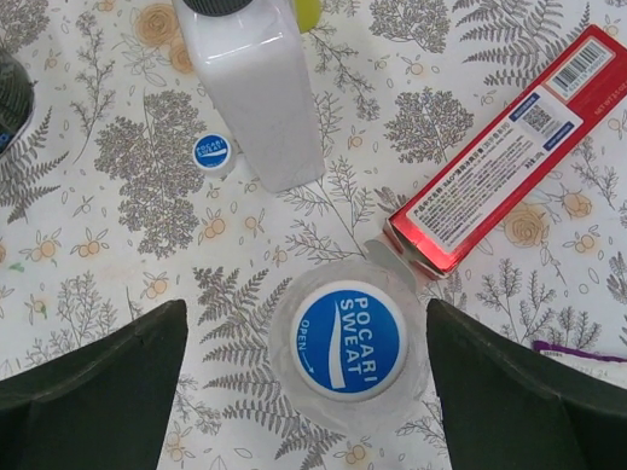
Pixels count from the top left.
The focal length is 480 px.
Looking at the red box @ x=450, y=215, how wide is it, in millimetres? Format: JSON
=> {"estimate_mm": 47}
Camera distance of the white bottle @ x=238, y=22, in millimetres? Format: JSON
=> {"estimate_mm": 187}
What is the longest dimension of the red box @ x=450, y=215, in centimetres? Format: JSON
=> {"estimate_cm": 19.1}
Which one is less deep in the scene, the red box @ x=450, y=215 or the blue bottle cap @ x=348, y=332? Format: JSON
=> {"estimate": "blue bottle cap"}
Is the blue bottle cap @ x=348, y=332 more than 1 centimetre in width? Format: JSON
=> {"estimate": true}
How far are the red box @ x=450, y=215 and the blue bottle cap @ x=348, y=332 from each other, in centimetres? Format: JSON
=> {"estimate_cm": 19.7}
